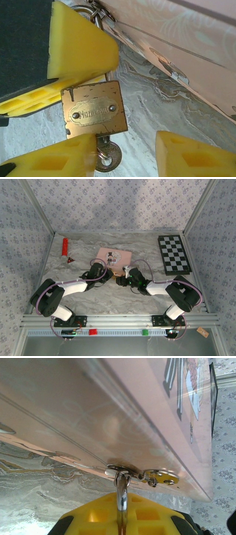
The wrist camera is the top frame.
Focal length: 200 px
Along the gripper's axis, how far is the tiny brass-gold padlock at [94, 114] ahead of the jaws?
0.6cm along the approach axis.
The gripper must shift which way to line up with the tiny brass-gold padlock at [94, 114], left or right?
Going by the photo, left.
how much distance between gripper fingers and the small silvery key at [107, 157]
The fingertips are 1.1cm from the small silvery key at [107, 157].
